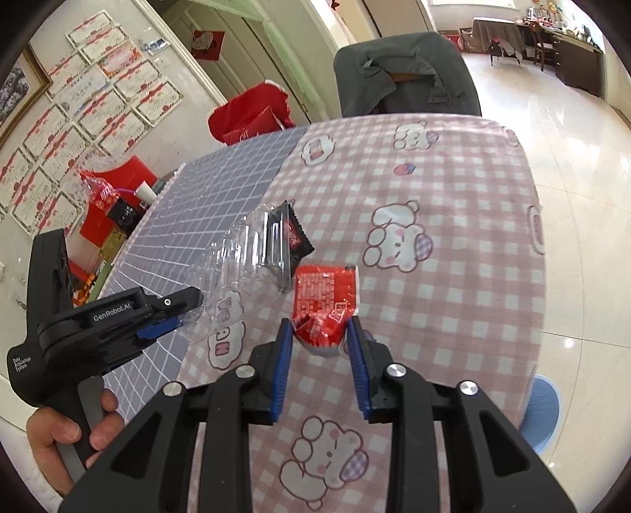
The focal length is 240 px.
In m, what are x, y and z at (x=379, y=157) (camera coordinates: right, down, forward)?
(0.081, -0.140, 0.287)

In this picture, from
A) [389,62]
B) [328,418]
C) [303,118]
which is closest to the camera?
[328,418]

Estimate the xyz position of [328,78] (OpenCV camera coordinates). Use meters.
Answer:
(0.099, -1.645, 1.684)

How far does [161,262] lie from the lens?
427mm

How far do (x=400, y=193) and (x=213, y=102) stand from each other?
1.51m

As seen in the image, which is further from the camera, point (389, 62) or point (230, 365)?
point (389, 62)

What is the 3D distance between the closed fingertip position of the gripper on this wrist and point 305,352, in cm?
7.7

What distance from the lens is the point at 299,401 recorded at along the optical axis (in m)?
0.17

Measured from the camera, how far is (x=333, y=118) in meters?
2.09

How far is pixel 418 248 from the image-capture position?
19.8 centimetres

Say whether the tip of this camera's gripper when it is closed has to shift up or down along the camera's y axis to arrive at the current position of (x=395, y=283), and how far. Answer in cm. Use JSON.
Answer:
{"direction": "up", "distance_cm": 2.2}

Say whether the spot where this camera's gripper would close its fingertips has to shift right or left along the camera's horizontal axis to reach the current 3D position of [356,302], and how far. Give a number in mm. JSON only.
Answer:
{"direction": "right", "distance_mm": 21}

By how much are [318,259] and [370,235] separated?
0.06 m

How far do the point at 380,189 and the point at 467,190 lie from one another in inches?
3.82

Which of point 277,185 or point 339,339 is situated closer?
point 339,339

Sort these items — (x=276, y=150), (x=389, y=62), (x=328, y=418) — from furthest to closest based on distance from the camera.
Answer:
1. (x=389, y=62)
2. (x=276, y=150)
3. (x=328, y=418)

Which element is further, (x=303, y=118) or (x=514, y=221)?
(x=303, y=118)

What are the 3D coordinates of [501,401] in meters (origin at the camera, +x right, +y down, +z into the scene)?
(0.123, 0.091, 0.107)

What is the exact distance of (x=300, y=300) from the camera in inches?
5.39

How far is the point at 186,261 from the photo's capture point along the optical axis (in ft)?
1.21

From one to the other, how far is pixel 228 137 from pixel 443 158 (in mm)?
1041

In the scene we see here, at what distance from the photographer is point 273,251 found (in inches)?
6.53

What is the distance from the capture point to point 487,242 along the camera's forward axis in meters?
0.17

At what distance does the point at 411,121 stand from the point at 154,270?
21.70 inches

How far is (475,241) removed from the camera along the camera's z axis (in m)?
0.18

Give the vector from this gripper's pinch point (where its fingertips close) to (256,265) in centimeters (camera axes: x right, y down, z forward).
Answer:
(-4.3, -3.6, 3.5)

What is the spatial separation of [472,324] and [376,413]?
0.12m
